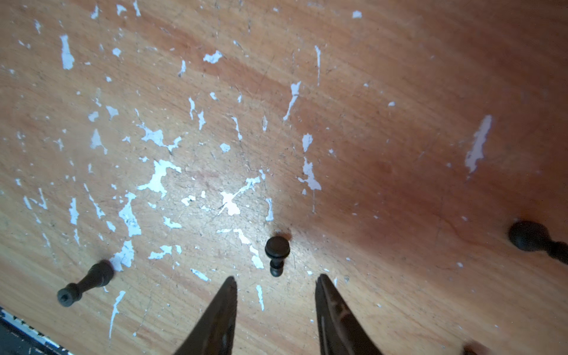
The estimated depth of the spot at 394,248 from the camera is 12.3 centimetres.
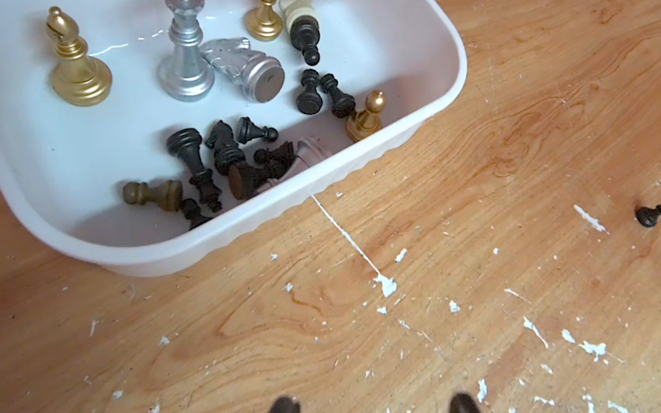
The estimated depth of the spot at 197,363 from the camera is 22.9 centimetres.
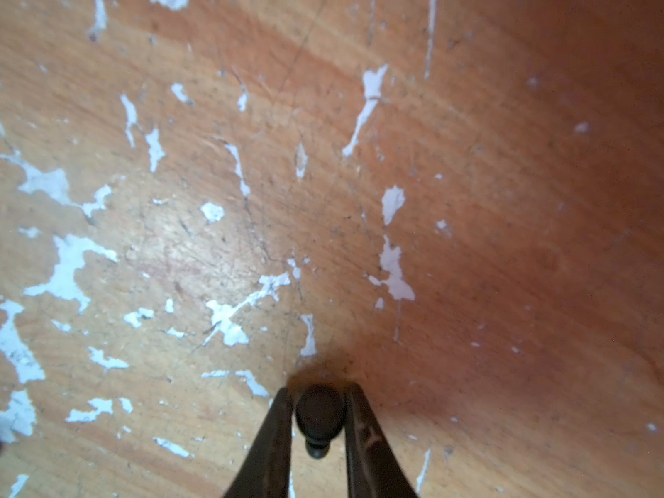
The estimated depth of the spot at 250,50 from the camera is 6.8 centimetres.
